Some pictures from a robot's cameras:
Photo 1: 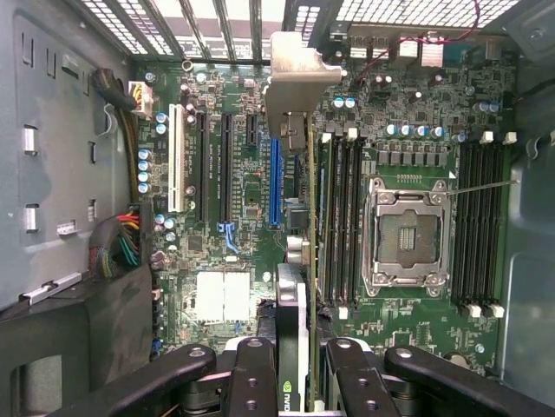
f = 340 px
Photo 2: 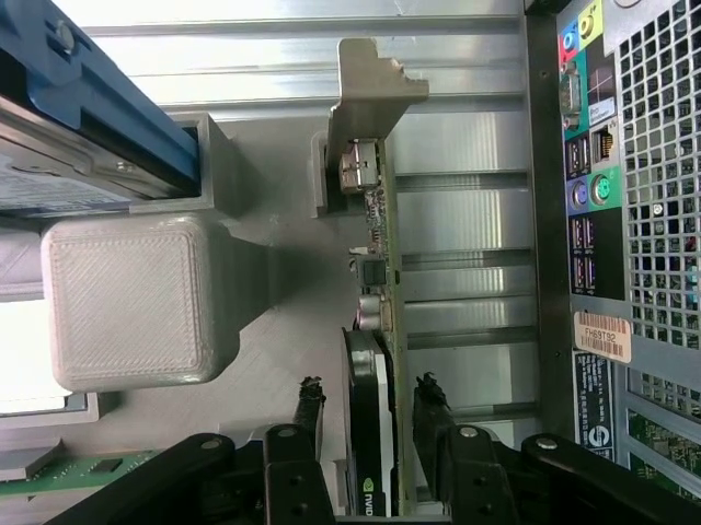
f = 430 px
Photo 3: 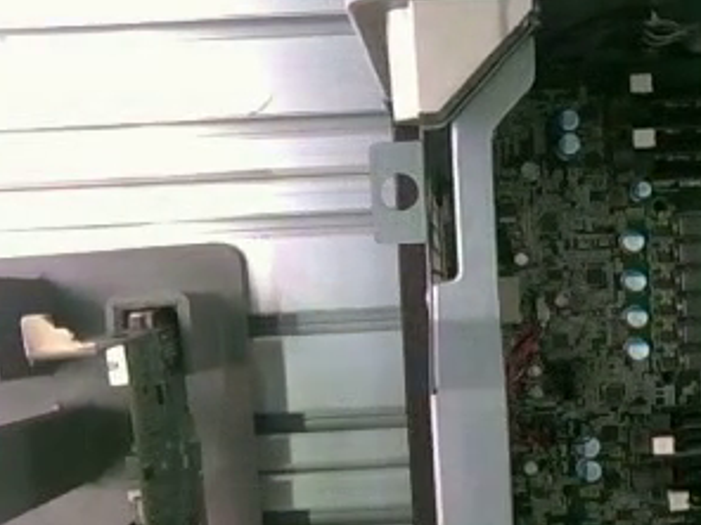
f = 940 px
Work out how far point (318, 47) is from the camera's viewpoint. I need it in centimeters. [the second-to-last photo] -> 21.4
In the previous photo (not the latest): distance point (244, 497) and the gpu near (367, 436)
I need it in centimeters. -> 5.2
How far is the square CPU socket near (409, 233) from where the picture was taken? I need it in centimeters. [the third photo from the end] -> 29.5
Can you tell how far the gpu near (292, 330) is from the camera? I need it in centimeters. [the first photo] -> 12.9
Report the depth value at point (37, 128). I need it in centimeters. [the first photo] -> 17.1
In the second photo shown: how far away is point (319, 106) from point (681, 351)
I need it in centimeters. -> 18.1
